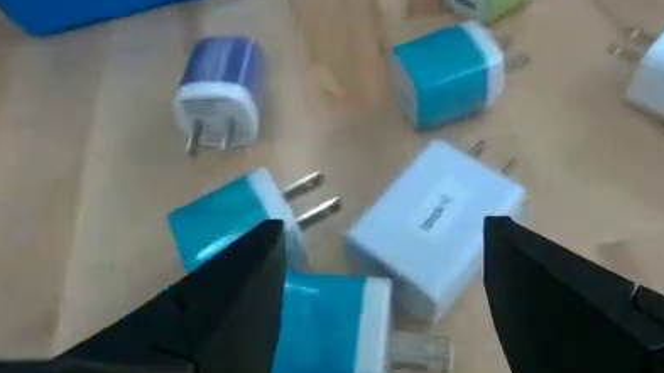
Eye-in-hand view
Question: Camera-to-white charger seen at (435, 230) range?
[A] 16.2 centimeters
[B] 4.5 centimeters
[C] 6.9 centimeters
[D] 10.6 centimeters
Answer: A

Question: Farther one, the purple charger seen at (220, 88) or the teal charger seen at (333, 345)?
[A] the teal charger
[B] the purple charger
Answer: B

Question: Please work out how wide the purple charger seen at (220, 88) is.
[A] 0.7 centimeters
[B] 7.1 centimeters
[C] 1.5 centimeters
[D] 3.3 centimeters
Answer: D

